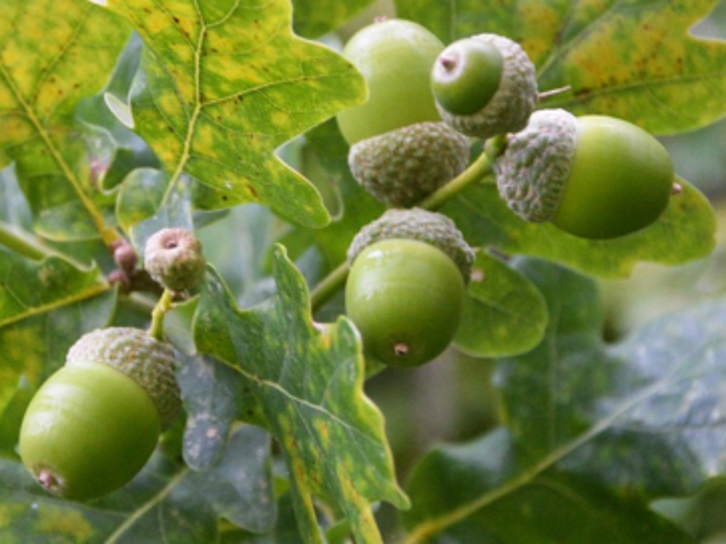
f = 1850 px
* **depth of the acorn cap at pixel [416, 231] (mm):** 251
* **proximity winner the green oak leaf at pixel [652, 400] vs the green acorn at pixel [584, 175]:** green acorn
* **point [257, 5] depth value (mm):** 238
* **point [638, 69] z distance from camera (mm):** 275
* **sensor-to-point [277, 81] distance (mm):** 245
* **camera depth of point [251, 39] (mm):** 241
